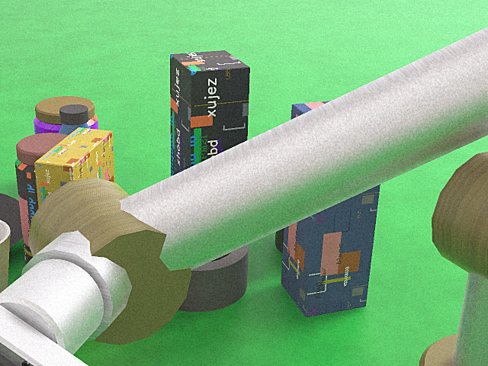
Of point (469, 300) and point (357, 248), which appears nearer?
point (469, 300)

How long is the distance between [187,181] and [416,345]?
297mm

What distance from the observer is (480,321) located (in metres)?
0.57

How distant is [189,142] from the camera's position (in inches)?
31.54

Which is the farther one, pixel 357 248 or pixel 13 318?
pixel 357 248

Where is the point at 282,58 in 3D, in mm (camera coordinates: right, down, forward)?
(84, -273, 1640)

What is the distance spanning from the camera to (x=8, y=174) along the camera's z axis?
1037 millimetres

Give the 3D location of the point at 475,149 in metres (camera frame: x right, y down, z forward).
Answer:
(0.365, -0.054, 1.183)

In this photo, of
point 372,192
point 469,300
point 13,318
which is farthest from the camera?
point 372,192

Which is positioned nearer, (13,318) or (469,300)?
(13,318)

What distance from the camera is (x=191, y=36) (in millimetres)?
1796

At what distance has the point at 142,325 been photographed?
1.905ft

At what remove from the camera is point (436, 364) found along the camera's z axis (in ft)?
2.07

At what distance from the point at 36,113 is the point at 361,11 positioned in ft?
4.54

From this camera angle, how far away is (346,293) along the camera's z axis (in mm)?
754

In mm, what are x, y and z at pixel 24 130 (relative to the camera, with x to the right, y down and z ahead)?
(-350, -83, 1193)

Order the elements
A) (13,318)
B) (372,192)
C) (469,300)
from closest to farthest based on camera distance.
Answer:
(13,318) < (469,300) < (372,192)

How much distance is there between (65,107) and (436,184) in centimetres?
53.2

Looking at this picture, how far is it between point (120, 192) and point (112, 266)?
0.09 metres

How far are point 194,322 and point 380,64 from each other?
102.8 centimetres

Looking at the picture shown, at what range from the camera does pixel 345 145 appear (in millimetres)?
543

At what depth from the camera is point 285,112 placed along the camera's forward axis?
1314mm

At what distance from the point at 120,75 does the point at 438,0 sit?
1233 mm
